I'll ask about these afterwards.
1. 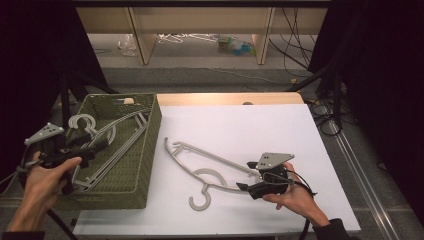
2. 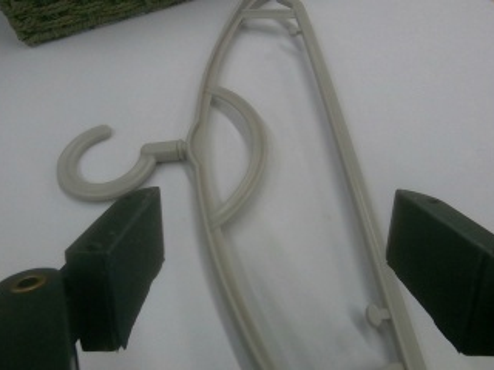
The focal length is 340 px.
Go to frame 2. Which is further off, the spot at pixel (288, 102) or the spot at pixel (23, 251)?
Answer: spot at pixel (288, 102)
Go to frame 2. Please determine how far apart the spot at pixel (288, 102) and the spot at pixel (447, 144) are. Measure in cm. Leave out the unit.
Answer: 11.5
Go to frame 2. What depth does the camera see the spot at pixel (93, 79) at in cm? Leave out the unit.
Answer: 26.8
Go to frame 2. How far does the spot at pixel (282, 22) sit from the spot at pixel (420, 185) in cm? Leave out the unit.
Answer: 20.3
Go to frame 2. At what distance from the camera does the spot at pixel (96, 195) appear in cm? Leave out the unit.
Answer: 19.9
